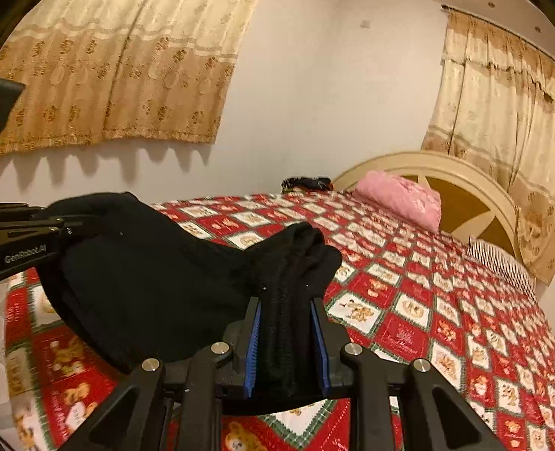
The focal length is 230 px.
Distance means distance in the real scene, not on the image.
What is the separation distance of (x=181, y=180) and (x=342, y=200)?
97.9 centimetres

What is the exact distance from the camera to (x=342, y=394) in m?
0.06

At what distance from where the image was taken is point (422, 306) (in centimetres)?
33.0

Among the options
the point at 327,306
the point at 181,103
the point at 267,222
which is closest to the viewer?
the point at 327,306

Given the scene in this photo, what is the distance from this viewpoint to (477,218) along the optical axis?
1.21m

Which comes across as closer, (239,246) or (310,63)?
(239,246)

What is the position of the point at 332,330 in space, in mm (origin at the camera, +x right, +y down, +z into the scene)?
(22, 42, 84)

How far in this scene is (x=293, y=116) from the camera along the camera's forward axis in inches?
68.33

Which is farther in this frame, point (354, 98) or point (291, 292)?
point (354, 98)

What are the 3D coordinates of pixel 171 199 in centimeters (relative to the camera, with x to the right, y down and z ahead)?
(-66.8, -17.5, 134.3)

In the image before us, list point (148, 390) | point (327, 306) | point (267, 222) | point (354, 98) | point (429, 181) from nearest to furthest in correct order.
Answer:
point (148, 390) < point (327, 306) < point (267, 222) < point (429, 181) < point (354, 98)

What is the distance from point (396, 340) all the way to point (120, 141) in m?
1.35

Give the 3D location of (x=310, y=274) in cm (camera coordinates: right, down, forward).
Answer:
(2.2, 3.3, 15.1)

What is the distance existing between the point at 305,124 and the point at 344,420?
2.04m

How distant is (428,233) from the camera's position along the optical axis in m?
0.87

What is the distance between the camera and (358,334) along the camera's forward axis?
0.813ft

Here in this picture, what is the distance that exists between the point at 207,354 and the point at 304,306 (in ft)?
0.22

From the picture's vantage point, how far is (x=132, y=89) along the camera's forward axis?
2.634 ft

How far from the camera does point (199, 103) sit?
1.11 m

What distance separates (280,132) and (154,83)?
107.3 centimetres

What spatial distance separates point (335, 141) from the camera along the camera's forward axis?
1965 mm

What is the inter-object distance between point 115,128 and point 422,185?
180.1 cm

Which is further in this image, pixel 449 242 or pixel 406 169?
pixel 406 169
